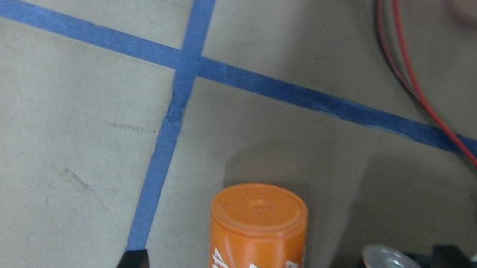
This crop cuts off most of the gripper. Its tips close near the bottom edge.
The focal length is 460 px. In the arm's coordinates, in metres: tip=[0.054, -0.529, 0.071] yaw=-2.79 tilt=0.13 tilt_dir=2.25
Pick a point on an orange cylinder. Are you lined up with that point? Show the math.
Orange cylinder: pixel (258, 219)
Going straight down, the gripper lands at: (268, 167)
Error right in the image ~ -0.007 m
Error up in the image ~ -0.010 m
Image right, in the arm's axes = (cos(yaw), sin(yaw)) = (cos(-2.79), sin(-2.79)) = (-0.939, -0.344)
Image up, in the arm's axes = (-sin(yaw), cos(yaw)) = (0.344, -0.939)
Move = error right * image right + error up * image up = -0.007 * (-0.939, -0.344) + (-0.010) * (0.344, -0.939) = (0.003, 0.012) m
New position = tip + move = (0.054, -0.529) + (0.003, 0.012) = (0.057, -0.517) m
Distance to move = sqrt(0.003**2 + 0.012**2) = 0.012 m
Lined up (within 0.02 m)? 0.012 < 0.02, so yes
